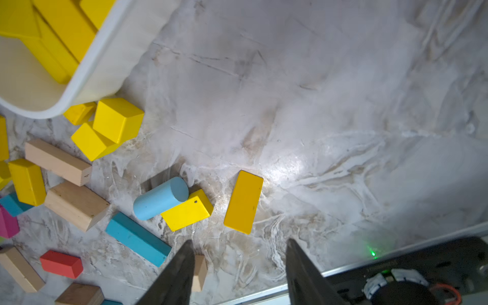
If the gripper drifted off the yellow block @ (244, 198) and ended up over the teal block @ (122, 229), which way did it drift, left or right? left
If the photo were rotated a quarter turn clockwise, would the teal block @ (122, 229) end up nearer the bottom or top? top
